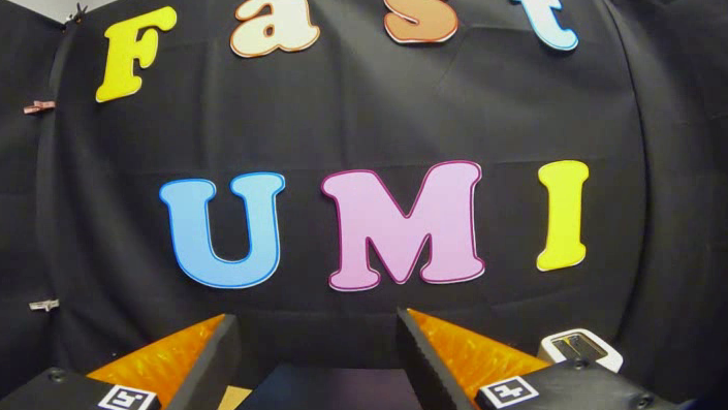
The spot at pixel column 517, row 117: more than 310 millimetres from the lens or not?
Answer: Yes
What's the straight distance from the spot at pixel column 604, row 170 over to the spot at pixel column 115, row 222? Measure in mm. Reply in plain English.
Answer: The spot at pixel column 115, row 222 lies at a distance from the spot at pixel column 604, row 170 of about 1357 millimetres.
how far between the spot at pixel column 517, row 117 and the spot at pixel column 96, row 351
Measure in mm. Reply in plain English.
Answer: The actual distance between the spot at pixel column 517, row 117 and the spot at pixel column 96, row 351 is close to 1465 millimetres.
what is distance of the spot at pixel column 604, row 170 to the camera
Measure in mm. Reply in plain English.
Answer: The spot at pixel column 604, row 170 sits 761 millimetres from the camera.
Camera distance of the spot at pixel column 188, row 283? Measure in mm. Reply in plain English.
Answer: The depth of the spot at pixel column 188, row 283 is 756 millimetres.
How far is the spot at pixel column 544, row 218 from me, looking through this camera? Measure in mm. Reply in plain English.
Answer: The distance from the camera to the spot at pixel column 544, row 218 is 760 millimetres.
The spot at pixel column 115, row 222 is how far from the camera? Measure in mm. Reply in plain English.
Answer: Measured from the camera, the spot at pixel column 115, row 222 is 746 millimetres away.
